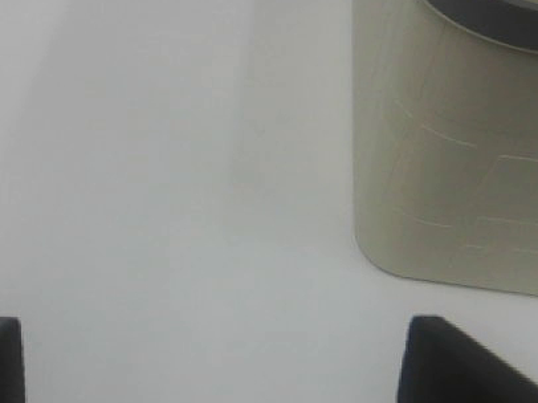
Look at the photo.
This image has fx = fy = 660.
From the viewpoint of this photo, the beige bin near (479, 163) is 32.7 cm away.
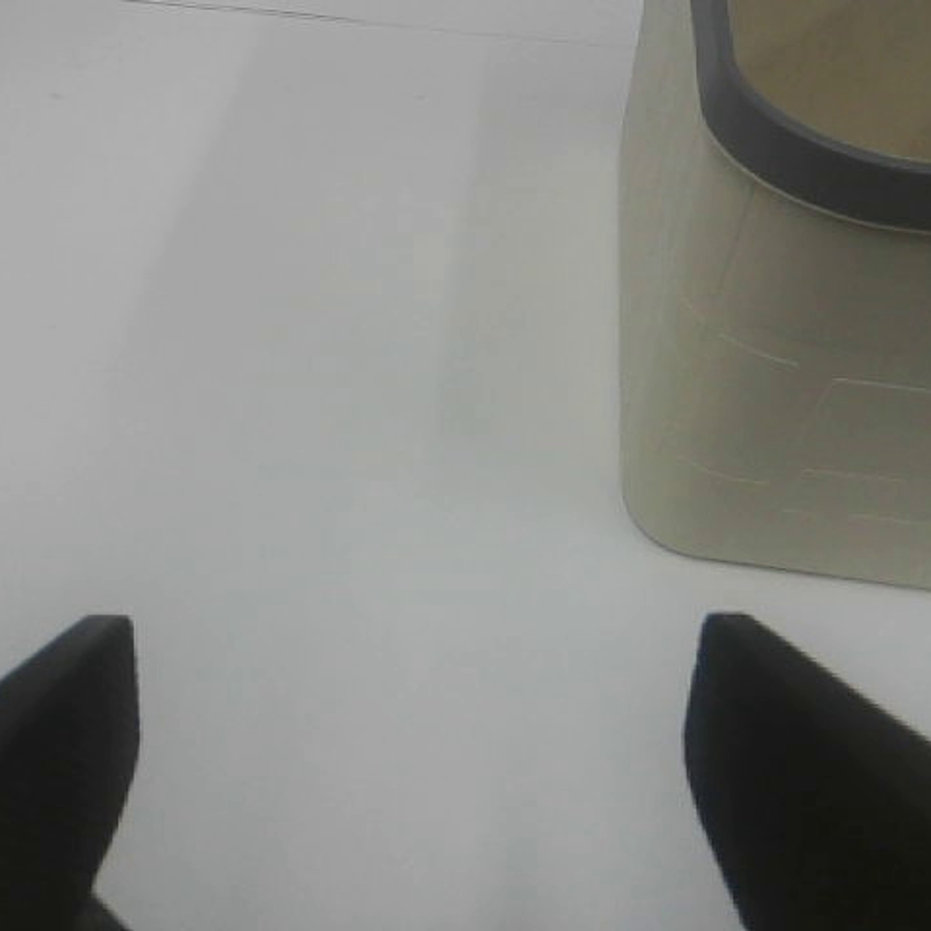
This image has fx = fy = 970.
From the viewpoint of this photo, the beige bin near (821, 348) is 30.9 cm away.
